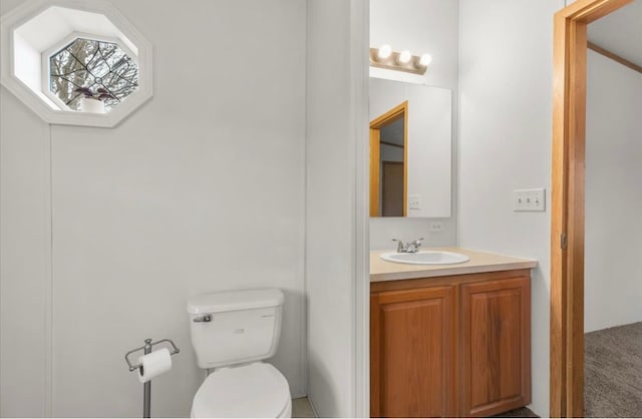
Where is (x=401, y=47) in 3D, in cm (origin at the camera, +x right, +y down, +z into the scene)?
(55, -110, 211)

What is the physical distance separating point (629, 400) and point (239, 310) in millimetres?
2190

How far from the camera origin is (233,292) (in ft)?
5.33

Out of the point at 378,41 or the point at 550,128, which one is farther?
the point at 378,41

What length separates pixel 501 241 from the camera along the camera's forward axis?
1880 millimetres

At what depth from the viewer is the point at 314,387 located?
166 centimetres

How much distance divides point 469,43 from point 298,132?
1.38m

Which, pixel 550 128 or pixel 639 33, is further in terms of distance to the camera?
pixel 639 33

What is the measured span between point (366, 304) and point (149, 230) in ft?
3.68

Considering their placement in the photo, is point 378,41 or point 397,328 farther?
point 378,41

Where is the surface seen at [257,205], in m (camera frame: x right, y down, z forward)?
(-0.35, -0.02, 1.71)

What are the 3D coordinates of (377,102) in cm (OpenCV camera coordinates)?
(37, -70, 204)

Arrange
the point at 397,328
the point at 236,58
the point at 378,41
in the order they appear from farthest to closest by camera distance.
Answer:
the point at 378,41, the point at 236,58, the point at 397,328

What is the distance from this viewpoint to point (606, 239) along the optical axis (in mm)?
2580

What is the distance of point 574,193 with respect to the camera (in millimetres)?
1483

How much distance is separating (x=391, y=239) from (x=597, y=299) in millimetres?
1919

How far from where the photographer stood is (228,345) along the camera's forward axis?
4.69 ft

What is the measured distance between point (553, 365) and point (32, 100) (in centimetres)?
274

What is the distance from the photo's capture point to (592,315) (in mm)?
2525

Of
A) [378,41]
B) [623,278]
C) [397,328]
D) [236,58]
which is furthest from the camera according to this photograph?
[623,278]

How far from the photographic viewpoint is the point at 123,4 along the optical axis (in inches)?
59.1

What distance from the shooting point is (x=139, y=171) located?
1.54 meters

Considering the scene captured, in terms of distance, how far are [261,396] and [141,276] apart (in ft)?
2.81
